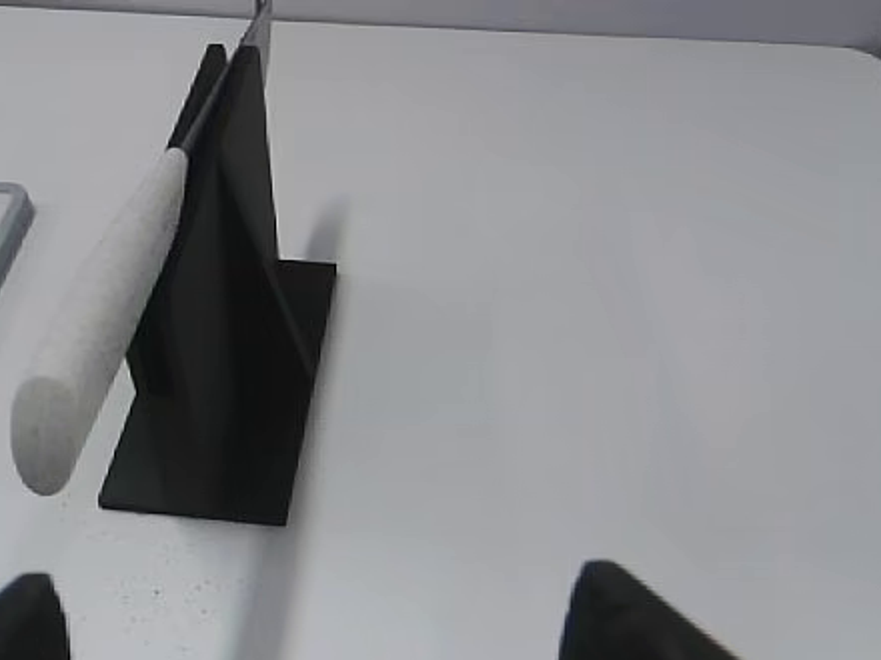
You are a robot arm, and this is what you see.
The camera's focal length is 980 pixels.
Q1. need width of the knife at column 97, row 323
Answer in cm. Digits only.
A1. 2.1

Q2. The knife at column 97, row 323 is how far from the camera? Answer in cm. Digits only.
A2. 26.2

